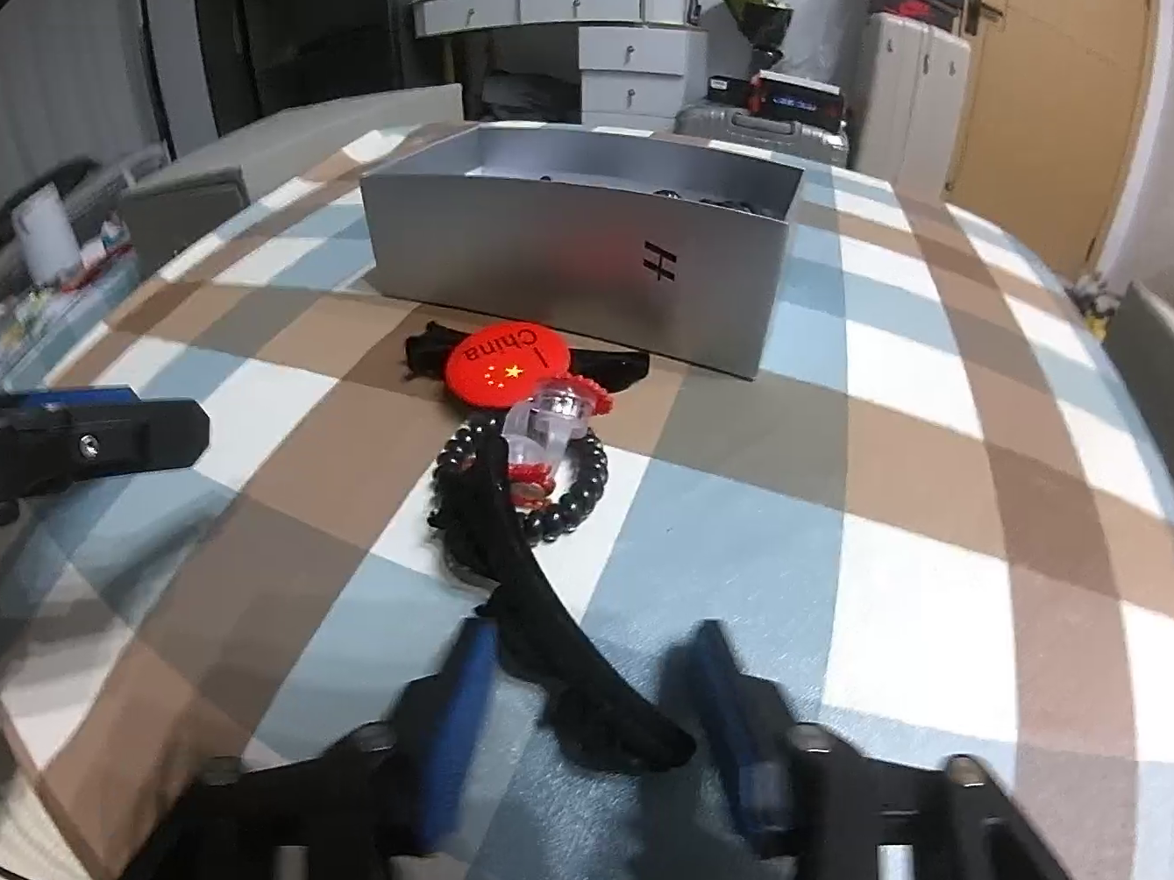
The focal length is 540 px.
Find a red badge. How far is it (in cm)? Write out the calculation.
Location: (499, 365)
Opposite edges: (451, 390), (560, 336)
Size in pixels = sqrt((560 - 451)^2 + (390 - 336)^2) = 122 px
True size: about 4.2 cm
Depth = focal length * true size / size in pixels = 540 * 4.2 / 122 = 18.6 cm
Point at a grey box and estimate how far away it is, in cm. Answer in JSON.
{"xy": [552, 226], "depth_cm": 18.1}
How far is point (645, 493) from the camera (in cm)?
16.0
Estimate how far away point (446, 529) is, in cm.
14.3
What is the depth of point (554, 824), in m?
0.100
